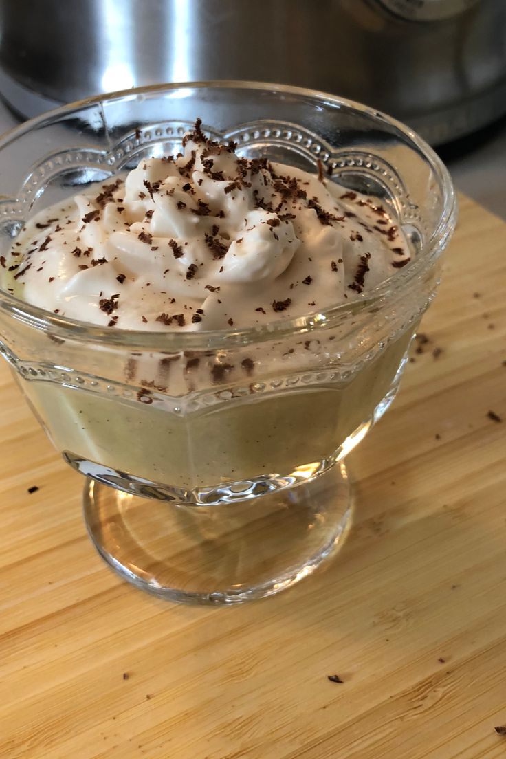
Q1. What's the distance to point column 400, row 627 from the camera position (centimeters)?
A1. 22.9 centimeters

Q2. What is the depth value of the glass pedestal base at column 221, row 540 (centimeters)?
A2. 25.2 centimeters

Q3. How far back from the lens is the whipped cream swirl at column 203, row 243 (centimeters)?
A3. 21.6 centimeters

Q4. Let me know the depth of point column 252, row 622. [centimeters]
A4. 23.2 centimeters

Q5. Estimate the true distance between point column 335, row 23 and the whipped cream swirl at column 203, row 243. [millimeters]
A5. 136 millimeters

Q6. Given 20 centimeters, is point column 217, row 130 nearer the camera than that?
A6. no

